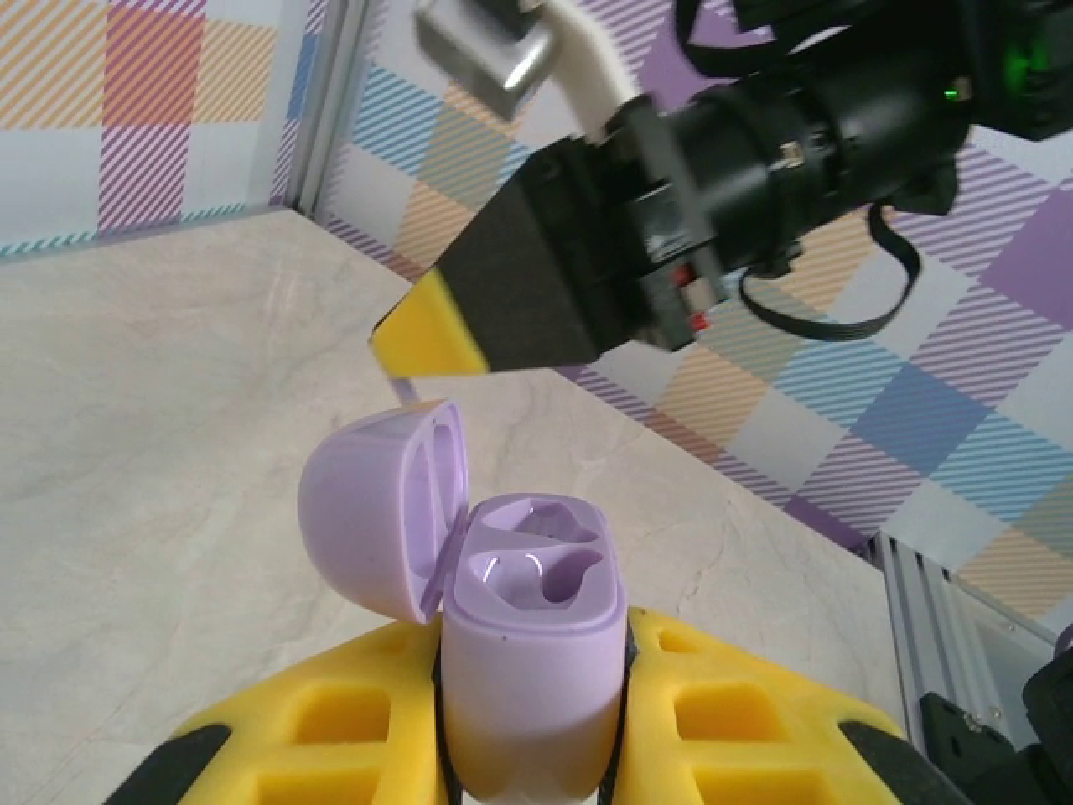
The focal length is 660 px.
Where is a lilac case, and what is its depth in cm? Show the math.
Location: (523, 571)
Endpoints: (375, 415), (607, 760)
Size in the image = sqrt((607 - 375)^2 + (760 - 415)^2) = 416 px
True size ≈ 4.7 cm
Distance = focal length * true size / size in the image = 660 * 4.7 / 416 = 7.5 cm
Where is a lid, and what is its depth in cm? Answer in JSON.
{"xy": [386, 485], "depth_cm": 6.8}
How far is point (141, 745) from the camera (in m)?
0.27
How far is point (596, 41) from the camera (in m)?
0.19
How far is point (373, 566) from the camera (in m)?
0.07
